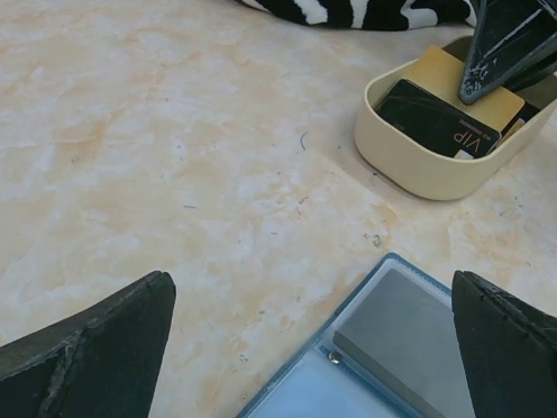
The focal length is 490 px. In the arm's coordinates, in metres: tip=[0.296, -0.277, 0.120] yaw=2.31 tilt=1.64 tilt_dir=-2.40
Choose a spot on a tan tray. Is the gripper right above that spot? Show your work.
Tan tray: at (436, 175)
Going straight down, the gripper lands at: (281, 409)
Error right in the picture ≈ 0.093 m
Error up in the picture ≈ 0.151 m
Picture right, in the arm's axes = (cos(yaw), sin(yaw)) = (cos(2.31), sin(2.31)) = (-0.674, 0.739)
Picture up, in the arm's axes = (-sin(yaw), cos(yaw)) = (-0.739, -0.674)
Move = error right × picture right + error up × picture up = 0.093 × (-0.674, 0.739) + 0.151 × (-0.739, -0.674) = (-0.174, -0.033) m
Target = tip + move = (0.296, -0.277) + (-0.174, -0.033) = (0.122, -0.310) m
Distance to move = √((-0.174)² + (-0.033)²) = 0.177 m
Lined up (within 0.02 m)? 0.177 ≥ 0.02, so no
